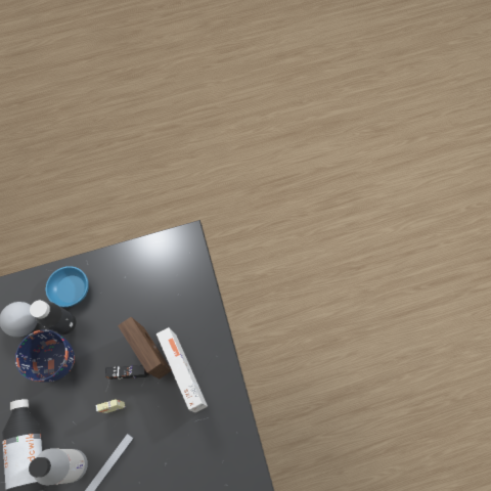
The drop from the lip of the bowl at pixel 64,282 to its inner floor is 0.8 inches.
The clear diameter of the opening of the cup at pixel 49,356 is 3.5 inches.
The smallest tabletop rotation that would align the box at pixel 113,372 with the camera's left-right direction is 2°.
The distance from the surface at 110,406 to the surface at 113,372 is 2.6 inches.
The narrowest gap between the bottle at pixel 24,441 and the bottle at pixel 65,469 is 0.5 inches.
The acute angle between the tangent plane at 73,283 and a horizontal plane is 0°.
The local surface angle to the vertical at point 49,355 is 90°.
